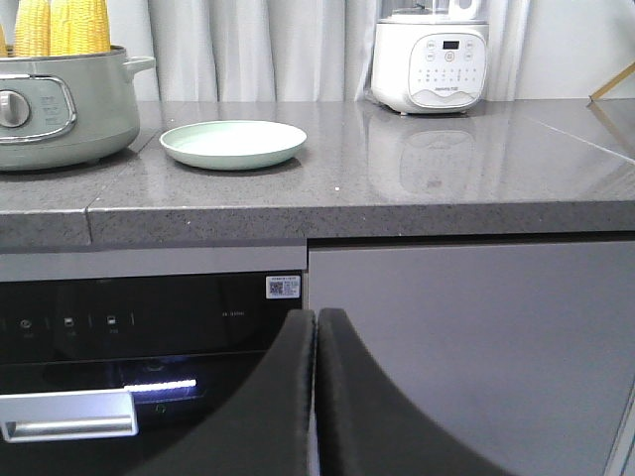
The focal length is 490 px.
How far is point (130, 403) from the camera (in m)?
0.62
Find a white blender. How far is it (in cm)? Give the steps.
Location: (431, 45)
Opposite edges: (374, 57), (486, 57)
Apparent span = 486 - 374 = 112 px
Actual span ≈ 21.5 cm
Distance from the camera = focal length × actual span / apparent span = 490 × 21.5 / 112 = 94.1 cm
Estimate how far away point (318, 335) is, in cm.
10.2
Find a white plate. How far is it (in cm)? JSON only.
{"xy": [219, 144], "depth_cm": 71.2}
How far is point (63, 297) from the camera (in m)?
0.55
